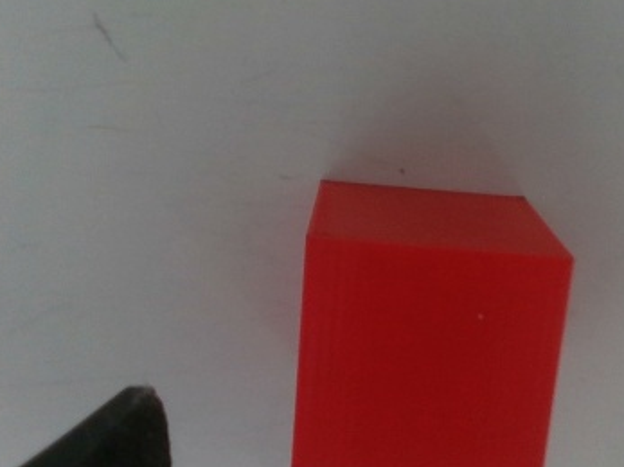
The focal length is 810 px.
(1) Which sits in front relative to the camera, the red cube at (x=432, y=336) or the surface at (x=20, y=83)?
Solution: The red cube at (x=432, y=336)
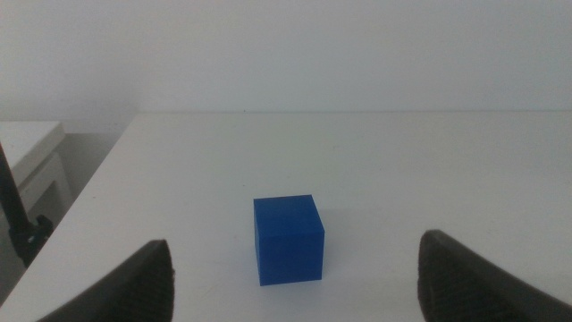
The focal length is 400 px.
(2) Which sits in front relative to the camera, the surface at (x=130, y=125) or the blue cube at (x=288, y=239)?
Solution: The blue cube at (x=288, y=239)
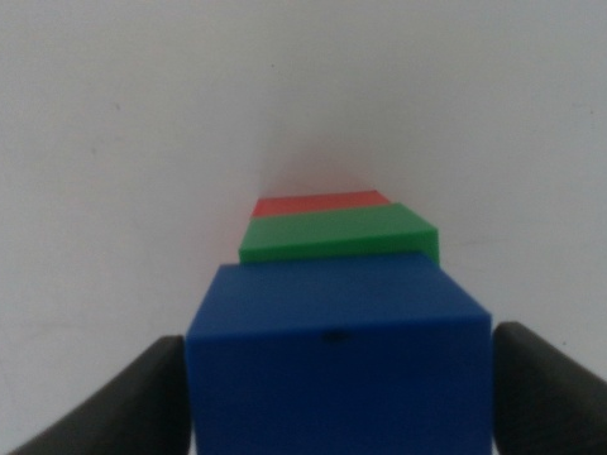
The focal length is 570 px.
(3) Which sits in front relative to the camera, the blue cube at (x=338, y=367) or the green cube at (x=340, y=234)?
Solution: The blue cube
